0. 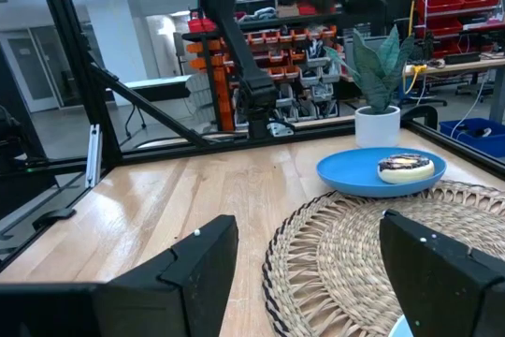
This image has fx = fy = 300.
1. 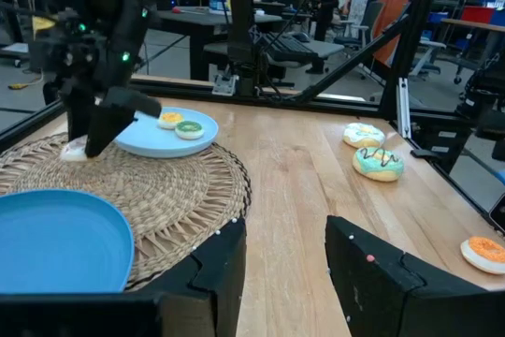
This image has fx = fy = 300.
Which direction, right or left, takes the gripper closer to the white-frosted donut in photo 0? Right
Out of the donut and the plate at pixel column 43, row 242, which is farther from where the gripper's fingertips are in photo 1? The donut
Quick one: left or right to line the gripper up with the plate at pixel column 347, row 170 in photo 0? Right
